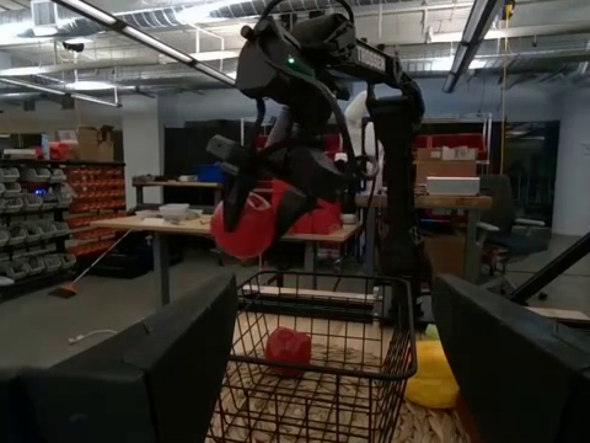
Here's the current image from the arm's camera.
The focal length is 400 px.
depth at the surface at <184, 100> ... 5.6 m
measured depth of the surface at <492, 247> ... 3.5 m
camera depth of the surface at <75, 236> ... 4.2 m
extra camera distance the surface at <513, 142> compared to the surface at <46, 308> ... 1.5 m
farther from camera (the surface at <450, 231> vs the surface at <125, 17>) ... the surface at <125, 17>
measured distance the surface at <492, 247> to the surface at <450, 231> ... 0.8 m
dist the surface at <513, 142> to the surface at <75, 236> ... 5.3 m
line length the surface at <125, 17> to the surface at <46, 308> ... 2.8 m
